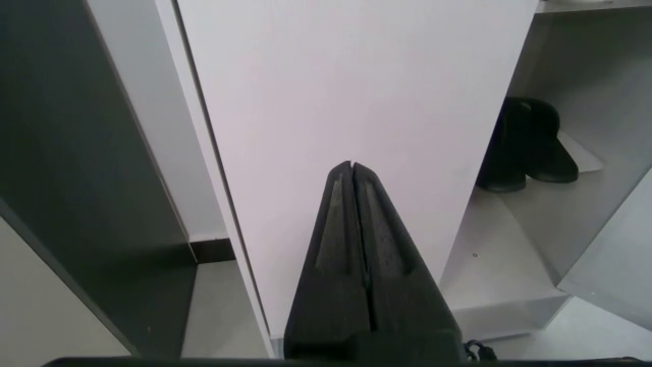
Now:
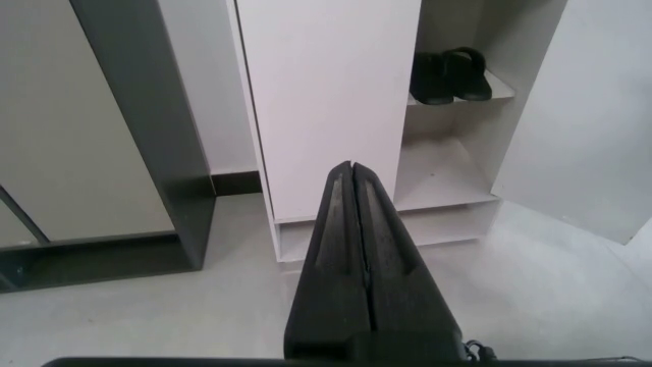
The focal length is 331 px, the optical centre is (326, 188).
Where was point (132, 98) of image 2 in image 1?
[47, 201]
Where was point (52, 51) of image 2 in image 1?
out of view
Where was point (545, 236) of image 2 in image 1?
[615, 325]
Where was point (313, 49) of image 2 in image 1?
[330, 137]
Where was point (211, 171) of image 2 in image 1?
[190, 238]
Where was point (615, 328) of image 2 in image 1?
out of view
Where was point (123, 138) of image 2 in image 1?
[34, 262]
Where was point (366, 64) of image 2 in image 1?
[413, 155]
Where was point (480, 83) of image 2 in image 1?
[558, 153]
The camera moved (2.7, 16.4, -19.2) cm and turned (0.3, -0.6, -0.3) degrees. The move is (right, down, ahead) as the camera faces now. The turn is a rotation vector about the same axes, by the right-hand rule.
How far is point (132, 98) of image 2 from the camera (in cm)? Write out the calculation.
Same point in image 1: (47, 201)
Lens distortion: small
With the camera's turn undone = (47, 201) rotated by (-0.3, 0.6, 0.3) degrees = (53, 201)
Parallax in y = 201 − 98 = 103 px
Pixels from centre = 201 − 188 = 13 px
Depth = (focal length × move down − pixels from centre × move ahead) / parallax = (331 × 16.4 − 13 × (-19.2)) / 103 = (5428.4 − (-249.6)) / 103 = 5678 / 103 = 55.1 cm
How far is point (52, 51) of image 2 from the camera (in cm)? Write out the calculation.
Same point in image 1: out of view, so can't triangulate
Depth ≈ 45.1 cm
